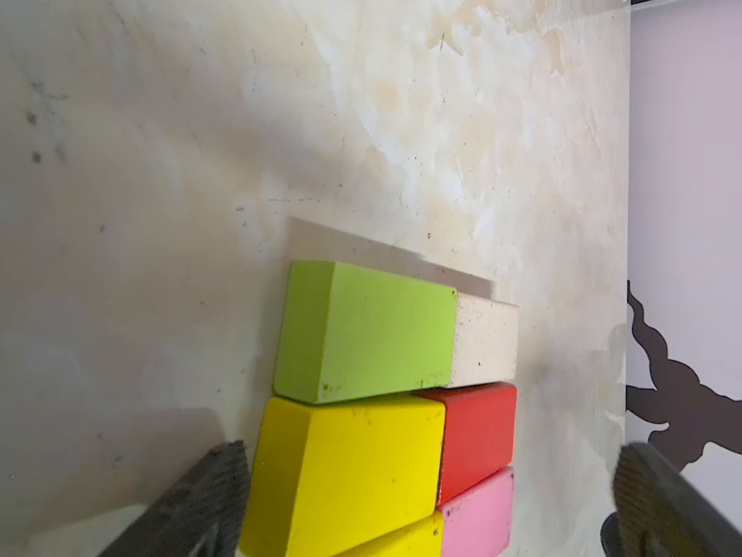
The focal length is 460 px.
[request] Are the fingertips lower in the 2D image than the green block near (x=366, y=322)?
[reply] Yes
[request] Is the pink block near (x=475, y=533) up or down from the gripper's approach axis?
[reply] Down
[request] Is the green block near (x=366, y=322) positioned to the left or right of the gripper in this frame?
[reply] Left
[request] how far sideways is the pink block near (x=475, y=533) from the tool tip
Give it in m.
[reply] 0.018 m to the right
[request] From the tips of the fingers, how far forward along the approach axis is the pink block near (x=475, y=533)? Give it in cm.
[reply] Approximately 3.3 cm
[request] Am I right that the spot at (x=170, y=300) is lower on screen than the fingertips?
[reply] No
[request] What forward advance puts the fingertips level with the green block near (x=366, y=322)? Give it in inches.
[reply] Approximately 0.9 in
